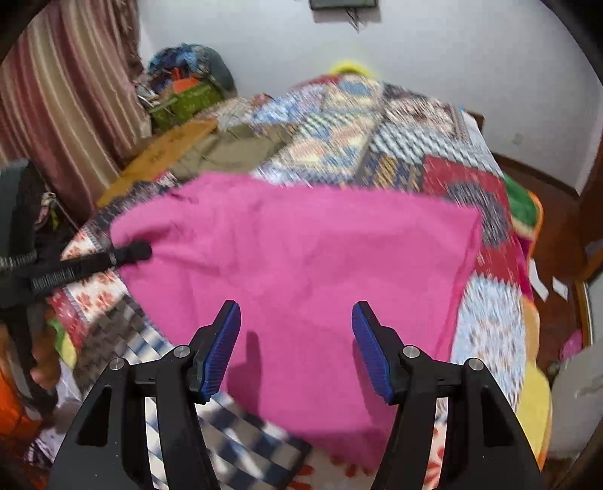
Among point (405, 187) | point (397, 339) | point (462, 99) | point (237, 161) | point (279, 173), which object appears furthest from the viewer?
point (462, 99)

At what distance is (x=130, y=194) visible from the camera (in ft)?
1.325

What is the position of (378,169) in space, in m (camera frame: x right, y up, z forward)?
(0.117, 0.114, 0.299)

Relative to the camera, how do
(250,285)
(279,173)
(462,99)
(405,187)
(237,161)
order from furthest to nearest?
(462,99) > (237,161) > (279,173) > (405,187) > (250,285)

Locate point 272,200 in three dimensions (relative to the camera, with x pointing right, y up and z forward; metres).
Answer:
(-0.023, 0.052, 0.238)

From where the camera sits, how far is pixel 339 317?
6.45 inches

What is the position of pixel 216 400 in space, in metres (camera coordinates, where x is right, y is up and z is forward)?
(-0.068, -0.131, 0.164)

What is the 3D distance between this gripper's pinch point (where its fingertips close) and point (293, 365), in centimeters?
4.0

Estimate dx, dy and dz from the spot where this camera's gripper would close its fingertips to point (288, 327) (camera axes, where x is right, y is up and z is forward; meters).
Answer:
(-0.006, -0.018, 0.029)

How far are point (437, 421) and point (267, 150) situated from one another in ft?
1.615

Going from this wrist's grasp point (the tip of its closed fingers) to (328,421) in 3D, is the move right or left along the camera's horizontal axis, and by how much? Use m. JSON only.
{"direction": "right", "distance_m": 0.020}

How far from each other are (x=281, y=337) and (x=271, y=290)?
0.129 ft

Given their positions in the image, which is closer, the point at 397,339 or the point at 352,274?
the point at 397,339

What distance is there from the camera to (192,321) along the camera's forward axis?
15.7cm

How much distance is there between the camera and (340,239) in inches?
7.86

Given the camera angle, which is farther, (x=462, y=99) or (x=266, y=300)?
(x=462, y=99)

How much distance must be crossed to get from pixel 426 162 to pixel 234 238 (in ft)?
1.020

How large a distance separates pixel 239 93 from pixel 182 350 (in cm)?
195.9

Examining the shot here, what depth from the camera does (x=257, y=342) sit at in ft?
0.489

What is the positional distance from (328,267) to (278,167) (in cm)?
22.4

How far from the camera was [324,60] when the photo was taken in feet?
3.724

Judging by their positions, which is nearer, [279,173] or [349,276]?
[349,276]

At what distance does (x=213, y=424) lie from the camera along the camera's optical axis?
14.8 cm

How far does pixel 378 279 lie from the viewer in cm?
18.3

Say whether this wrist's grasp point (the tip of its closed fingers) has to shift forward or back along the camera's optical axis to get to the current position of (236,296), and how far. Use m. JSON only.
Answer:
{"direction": "forward", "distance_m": 0.045}

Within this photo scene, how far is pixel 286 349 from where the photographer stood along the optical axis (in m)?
0.146

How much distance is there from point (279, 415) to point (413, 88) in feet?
5.454
